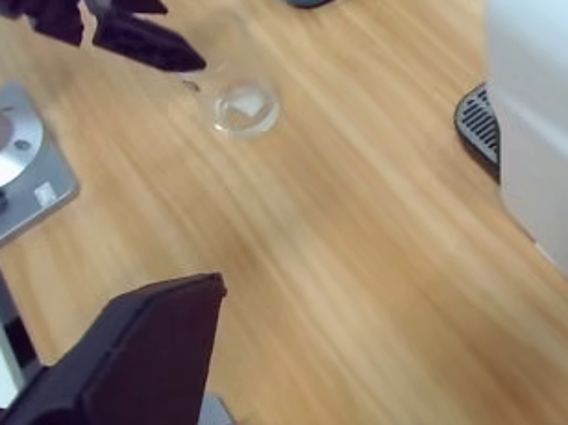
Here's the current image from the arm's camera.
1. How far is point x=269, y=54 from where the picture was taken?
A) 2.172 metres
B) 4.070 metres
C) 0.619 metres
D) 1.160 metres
C
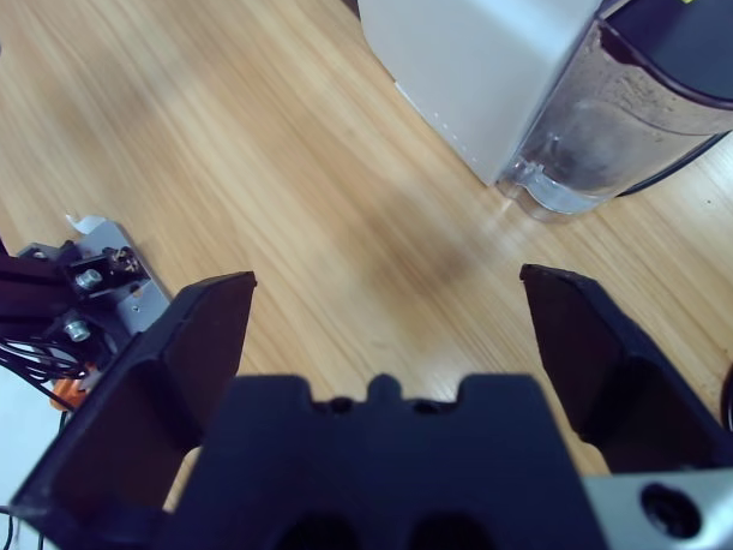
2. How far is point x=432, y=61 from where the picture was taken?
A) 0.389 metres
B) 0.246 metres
B
